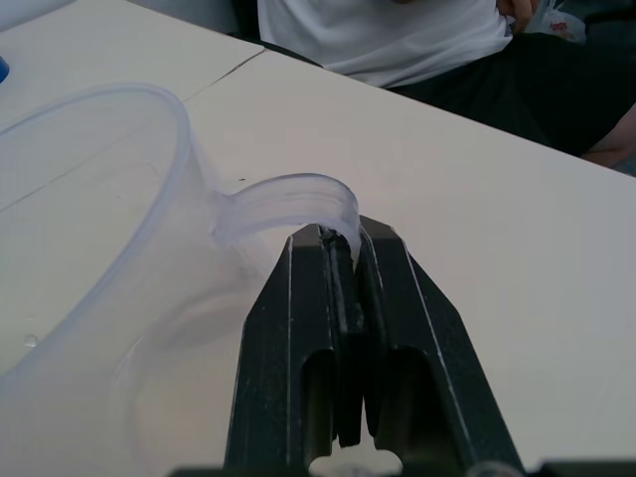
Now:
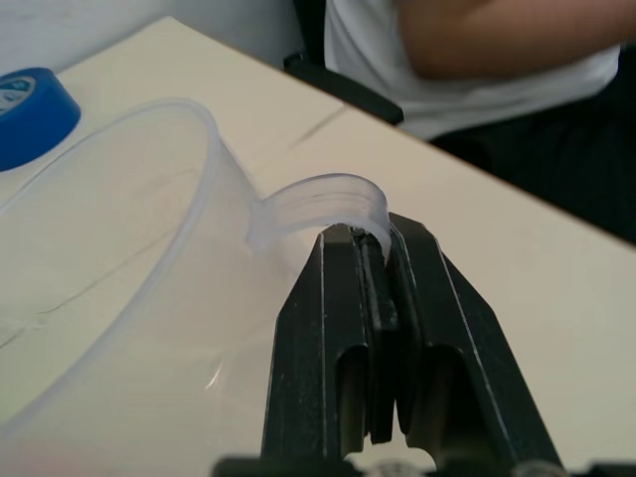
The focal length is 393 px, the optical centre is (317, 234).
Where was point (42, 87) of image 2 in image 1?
out of view
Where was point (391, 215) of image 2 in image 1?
on the gripper
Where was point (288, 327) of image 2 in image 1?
on the gripper
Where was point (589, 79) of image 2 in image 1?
[502, 28]
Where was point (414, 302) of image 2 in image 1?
on the gripper
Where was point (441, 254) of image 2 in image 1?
on the gripper
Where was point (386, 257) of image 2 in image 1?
on the gripper
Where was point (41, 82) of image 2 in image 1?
out of view
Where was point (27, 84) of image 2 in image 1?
out of view
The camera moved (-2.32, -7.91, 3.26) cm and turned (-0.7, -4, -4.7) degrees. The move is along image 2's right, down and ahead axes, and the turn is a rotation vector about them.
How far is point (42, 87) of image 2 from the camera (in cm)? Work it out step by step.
Same point in image 1: out of view, so can't triangulate
Estimated depth ≈ 41.5 cm
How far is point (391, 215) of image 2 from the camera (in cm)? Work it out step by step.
Same point in image 1: it moves with the camera, so can't triangulate
Estimated depth ≈ 7.9 cm
